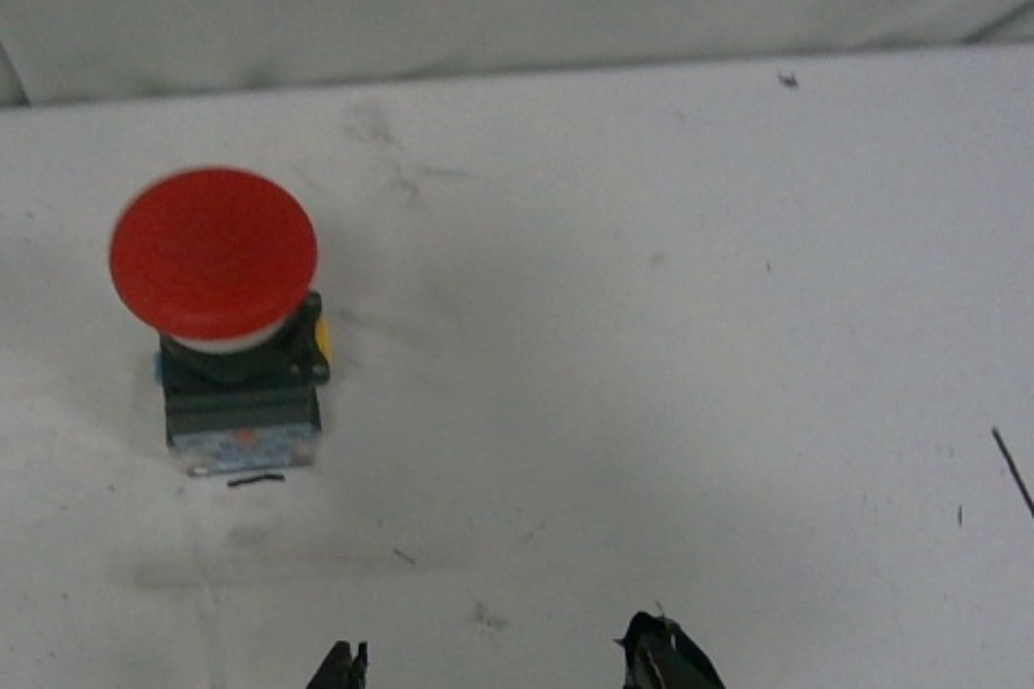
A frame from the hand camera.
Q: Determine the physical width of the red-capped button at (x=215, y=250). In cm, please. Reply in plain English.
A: A grasp on the red-capped button at (x=215, y=250) requires a jaw opening of about 3.7 centimetres.
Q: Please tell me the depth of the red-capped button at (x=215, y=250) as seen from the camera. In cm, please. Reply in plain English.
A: The z-distance from the camera to the red-capped button at (x=215, y=250) is 16.1 centimetres.
